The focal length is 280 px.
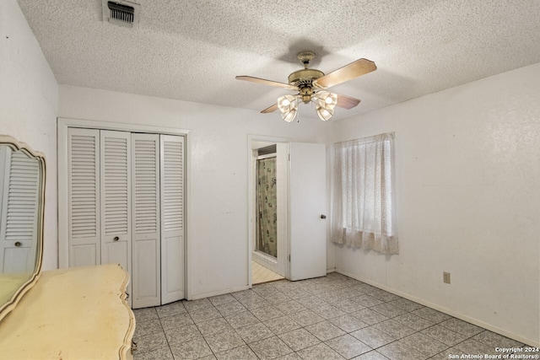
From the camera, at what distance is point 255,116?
3.82m

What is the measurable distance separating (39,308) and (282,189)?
3360mm

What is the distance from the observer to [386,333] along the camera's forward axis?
2582mm

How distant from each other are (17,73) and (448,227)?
12.3ft

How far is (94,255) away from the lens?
116 inches

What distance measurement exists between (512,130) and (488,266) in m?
1.27

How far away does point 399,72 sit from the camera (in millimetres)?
2568

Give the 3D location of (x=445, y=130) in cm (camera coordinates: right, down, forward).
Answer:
(186, -53, 301)

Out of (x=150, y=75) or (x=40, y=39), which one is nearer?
(x=40, y=39)

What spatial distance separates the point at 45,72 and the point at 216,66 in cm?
134

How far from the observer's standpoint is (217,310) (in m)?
3.08

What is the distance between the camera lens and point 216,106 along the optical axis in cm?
356

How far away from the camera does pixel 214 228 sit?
352cm

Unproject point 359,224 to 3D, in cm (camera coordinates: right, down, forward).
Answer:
(122, 61, 389)

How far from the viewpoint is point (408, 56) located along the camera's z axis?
2.23m

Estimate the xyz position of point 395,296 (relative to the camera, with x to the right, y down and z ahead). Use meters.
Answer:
(1.52, 1.41, 3.44)

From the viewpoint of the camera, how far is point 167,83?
9.22ft

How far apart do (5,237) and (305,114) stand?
3507mm

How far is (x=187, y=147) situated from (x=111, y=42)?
58.9 inches

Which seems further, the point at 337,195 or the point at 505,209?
the point at 337,195

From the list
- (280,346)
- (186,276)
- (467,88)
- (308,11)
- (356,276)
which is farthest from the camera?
(356,276)

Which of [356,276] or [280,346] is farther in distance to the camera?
[356,276]

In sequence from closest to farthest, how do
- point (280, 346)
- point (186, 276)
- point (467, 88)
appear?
1. point (280, 346)
2. point (467, 88)
3. point (186, 276)
